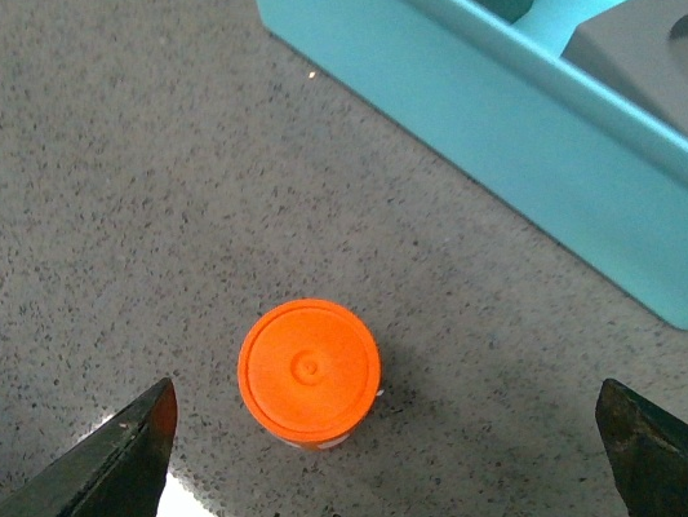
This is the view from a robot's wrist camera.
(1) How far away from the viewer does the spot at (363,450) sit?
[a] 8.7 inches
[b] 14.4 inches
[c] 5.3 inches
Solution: a
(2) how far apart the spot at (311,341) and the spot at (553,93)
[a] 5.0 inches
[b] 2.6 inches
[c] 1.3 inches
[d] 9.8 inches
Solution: a
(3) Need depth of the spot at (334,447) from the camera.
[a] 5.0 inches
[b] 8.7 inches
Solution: b
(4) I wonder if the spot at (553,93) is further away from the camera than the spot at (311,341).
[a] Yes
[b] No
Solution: a
